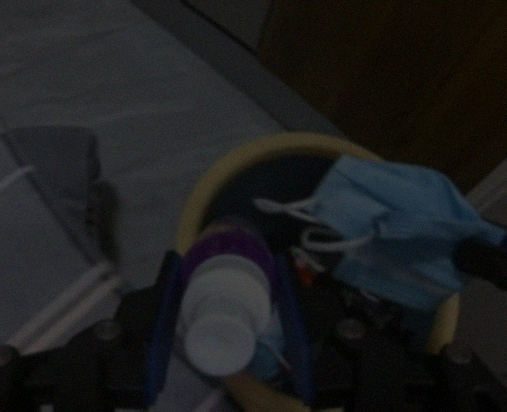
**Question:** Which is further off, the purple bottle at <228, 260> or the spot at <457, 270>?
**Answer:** the spot at <457, 270>

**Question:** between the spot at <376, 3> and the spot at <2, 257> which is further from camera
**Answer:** the spot at <376, 3>

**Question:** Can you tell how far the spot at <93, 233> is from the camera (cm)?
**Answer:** about 39.2cm

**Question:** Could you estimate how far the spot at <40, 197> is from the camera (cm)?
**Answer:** about 26.7cm

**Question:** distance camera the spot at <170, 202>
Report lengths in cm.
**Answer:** about 56.6cm

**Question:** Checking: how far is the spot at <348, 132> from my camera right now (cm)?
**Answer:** about 59.9cm

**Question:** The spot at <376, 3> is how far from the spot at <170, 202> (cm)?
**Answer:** about 43.7cm

